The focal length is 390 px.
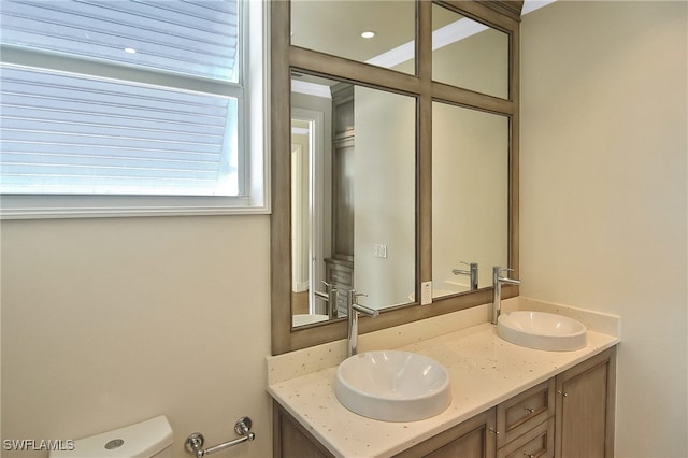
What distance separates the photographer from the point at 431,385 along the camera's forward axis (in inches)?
56.8

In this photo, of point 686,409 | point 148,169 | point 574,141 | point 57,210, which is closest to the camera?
point 57,210

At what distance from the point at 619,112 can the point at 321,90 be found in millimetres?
1457

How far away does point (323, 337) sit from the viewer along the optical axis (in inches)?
63.4

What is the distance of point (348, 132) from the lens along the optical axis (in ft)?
5.87

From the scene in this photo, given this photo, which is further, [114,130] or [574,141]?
[574,141]

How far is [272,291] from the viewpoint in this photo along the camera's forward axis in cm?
149

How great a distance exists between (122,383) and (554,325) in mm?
2029

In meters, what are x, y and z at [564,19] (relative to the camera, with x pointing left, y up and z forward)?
(-1.19, 1.12, 2.11)

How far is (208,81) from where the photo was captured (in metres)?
1.45

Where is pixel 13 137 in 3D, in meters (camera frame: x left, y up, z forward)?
(0.96, 0.27, 1.14)

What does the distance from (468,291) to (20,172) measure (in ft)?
6.47

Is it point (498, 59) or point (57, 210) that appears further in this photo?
point (498, 59)

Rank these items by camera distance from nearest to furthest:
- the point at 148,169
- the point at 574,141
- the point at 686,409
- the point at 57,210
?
the point at 57,210 → the point at 148,169 → the point at 686,409 → the point at 574,141

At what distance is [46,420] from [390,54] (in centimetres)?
187

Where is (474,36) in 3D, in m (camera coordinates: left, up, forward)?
(-0.72, 1.06, 2.16)

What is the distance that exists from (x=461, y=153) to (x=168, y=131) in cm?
149

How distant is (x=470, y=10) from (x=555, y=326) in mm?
1747

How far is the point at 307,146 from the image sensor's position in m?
1.62

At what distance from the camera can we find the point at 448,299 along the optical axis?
2.03 metres

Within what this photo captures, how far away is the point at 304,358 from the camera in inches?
60.7

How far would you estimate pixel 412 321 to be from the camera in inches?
74.0

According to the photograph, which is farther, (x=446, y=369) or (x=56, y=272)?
(x=446, y=369)
